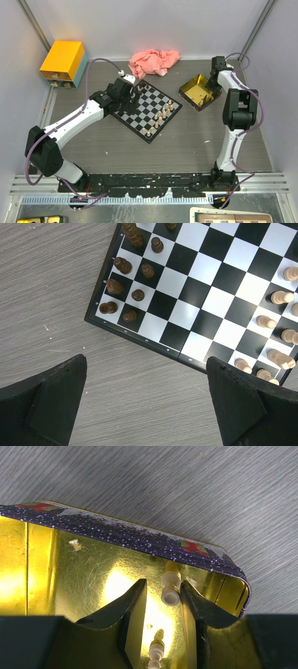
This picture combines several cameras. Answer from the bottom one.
the gold-lined tin located at 27,562 forward separation from the jaw tips along the tool axis: 13 mm
the gold-lined tin located at 27,562 horizontal side vs hand: left
